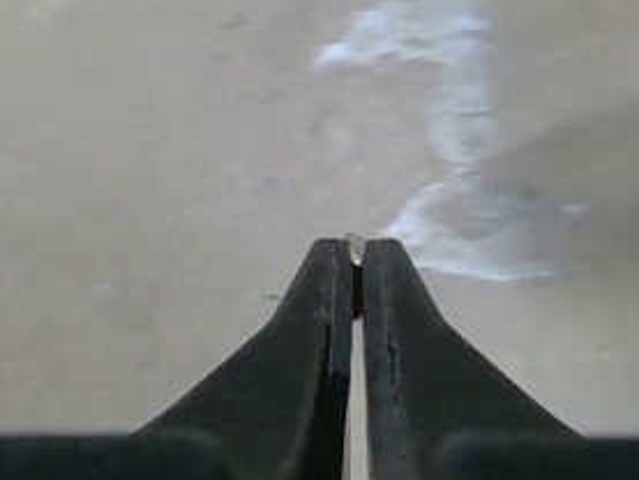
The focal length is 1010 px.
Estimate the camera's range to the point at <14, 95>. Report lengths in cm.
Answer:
21.3
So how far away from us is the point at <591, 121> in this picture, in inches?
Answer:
6.7
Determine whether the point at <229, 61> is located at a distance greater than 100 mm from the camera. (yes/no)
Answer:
Yes.
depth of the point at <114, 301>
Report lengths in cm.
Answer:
21.5
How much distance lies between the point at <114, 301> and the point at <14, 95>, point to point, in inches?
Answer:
1.9
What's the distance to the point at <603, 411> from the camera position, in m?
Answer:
0.181
